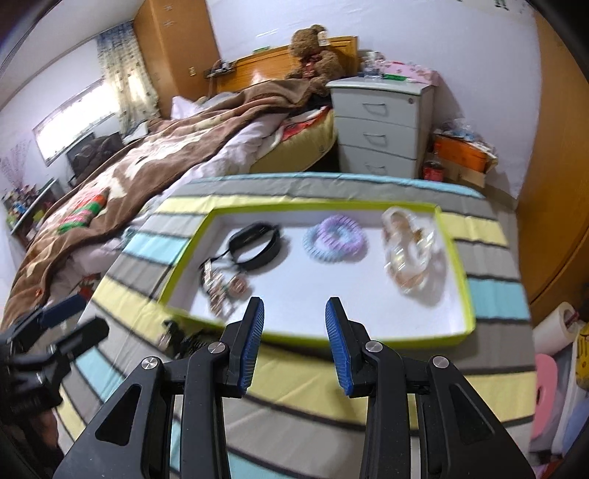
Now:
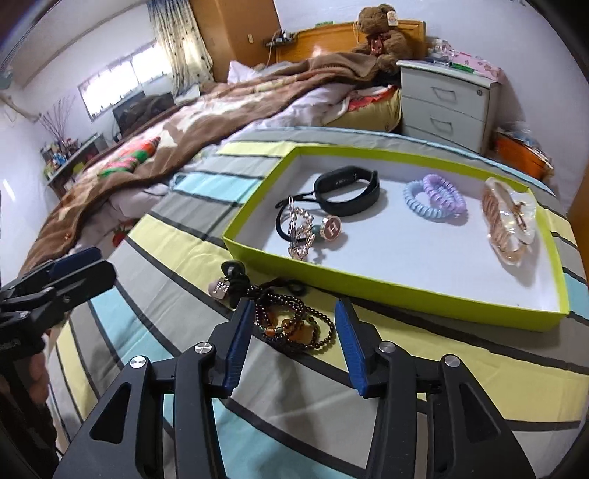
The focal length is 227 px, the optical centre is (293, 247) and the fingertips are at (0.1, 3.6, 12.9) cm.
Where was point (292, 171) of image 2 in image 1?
[212, 232]
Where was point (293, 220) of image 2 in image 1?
[209, 281]
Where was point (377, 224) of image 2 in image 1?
[278, 275]
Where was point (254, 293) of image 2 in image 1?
[185, 345]
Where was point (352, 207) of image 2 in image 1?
[257, 262]
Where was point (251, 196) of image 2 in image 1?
[180, 258]
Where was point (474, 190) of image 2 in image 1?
[376, 221]
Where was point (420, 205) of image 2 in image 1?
[316, 251]
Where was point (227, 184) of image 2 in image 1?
[164, 245]
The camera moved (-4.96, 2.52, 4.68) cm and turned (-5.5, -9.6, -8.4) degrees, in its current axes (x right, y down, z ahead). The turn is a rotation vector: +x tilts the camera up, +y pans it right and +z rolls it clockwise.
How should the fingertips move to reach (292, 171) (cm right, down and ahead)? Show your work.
In image 1: (212, 232)
Lens distortion: too large to triangulate
Depth ≈ 24.0 cm
Right of the camera ≈ -0.1 cm
Down from the camera ≈ -8.3 cm
Offset = (right, down, depth) - fingertips = (-0.1, -8.3, 24.0) - (0.1, 3.6, 12.9) = (-0.2, -11.9, 11.1) cm
Would the fingertips close on that exact spot? no
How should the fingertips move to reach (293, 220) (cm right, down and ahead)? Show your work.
In image 1: (209, 281)
Lens distortion: too large to triangulate
Depth ≈ 18.9 cm
Right of the camera = (x - centre x) × depth / focal length = (293 - 293) × 18.9 / 227 = 0.0 cm
Down from the camera = (y - centre y) × depth / focal length = (220 - 247) × 18.9 / 227 = -2.2 cm
Offset = (right, down, depth) - fingertips = (0.0, -2.2, 18.9) - (0.1, 3.6, 12.9) = (-0.1, -5.8, 6.0) cm
Would the fingertips close on that exact spot? no
